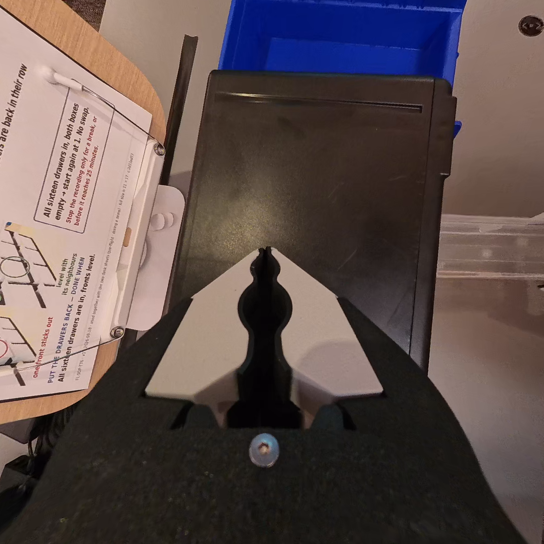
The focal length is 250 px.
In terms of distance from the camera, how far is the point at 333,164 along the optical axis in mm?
158

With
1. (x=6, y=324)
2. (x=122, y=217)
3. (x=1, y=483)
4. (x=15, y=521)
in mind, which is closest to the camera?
(x=6, y=324)

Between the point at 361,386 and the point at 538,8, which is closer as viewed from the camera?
the point at 361,386

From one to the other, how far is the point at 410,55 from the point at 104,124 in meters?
0.45

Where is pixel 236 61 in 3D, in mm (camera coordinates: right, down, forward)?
(-46, -276, 333)

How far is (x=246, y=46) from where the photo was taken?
1.172 feet

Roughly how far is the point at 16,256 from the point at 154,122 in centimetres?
18.5

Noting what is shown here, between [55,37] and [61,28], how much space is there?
1.0cm

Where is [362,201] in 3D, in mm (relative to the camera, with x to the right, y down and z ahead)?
(56, -43, 154)

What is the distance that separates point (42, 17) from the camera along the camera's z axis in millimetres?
196

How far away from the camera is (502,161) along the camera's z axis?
367 millimetres

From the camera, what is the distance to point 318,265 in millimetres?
150

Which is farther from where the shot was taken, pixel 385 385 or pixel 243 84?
pixel 243 84

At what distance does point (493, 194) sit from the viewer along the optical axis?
0.36 m

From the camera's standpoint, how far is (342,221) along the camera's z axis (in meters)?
0.15

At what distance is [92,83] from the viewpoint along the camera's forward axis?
223mm

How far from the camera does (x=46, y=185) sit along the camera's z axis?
0.658 ft

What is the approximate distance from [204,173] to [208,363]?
13.2 centimetres

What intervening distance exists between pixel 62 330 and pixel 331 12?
1.722ft

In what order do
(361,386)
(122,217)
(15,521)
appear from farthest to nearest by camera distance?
(15,521) > (122,217) > (361,386)

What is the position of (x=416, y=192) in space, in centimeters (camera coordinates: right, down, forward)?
(8.7, -4.7, 15.2)

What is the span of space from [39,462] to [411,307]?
0.52 metres
